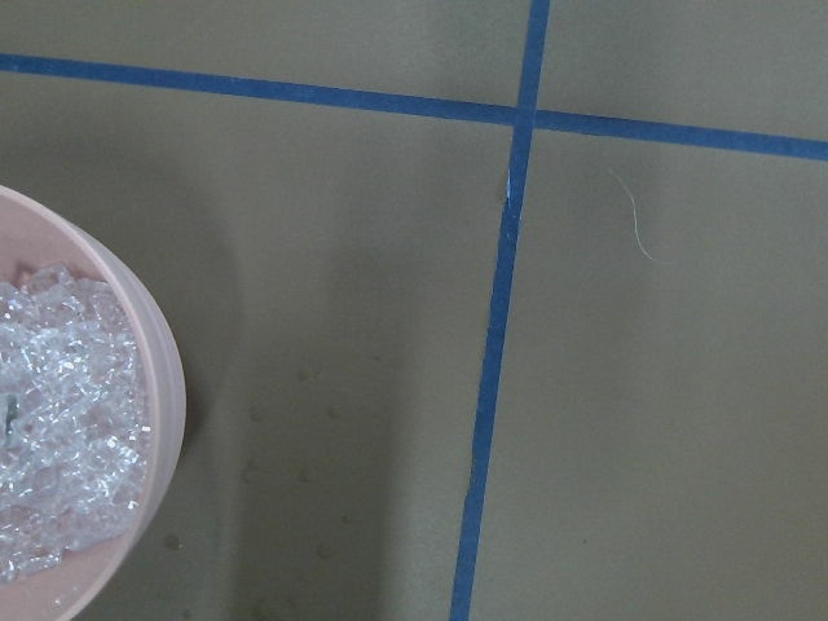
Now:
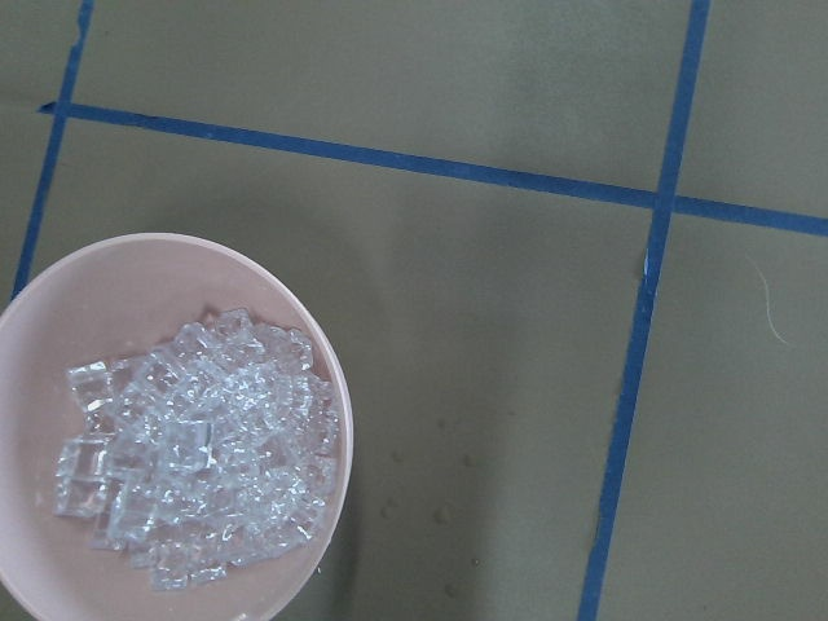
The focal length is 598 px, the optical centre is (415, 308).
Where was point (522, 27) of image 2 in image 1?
out of view
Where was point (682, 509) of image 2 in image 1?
[557, 443]
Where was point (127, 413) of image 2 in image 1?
out of view
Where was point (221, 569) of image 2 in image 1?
[54, 557]
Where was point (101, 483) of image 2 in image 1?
out of view
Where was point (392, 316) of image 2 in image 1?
[239, 261]
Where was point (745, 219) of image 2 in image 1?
[609, 131]
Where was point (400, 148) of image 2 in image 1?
[235, 71]
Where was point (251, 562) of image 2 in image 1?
[89, 544]
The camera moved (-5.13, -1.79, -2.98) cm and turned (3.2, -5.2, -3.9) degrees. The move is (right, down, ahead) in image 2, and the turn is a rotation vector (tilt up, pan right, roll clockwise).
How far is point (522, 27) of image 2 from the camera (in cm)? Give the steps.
Match in image 1: out of view, so can't triangulate
Depth ~ 37.2 cm
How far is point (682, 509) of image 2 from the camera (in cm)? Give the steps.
Match in image 1: (557, 443)
Lens distortion: small
Corrected for the turn = (557, 443) rotated by (-3.2, 5.2, 3.9) degrees = (607, 494)
Disparity in x = 607 - 682 = -75 px
Pixels from centre = 607 - 415 = 192 px
Depth = (focal length * move right - pixels from centre * move ahead) / disparity = (598 * (-5.13) - 192 * (-2.98)) / (-75) = (-3067.74 - (-572.16)) / (-75) = -2495.58 / (-75) = 33.3 cm
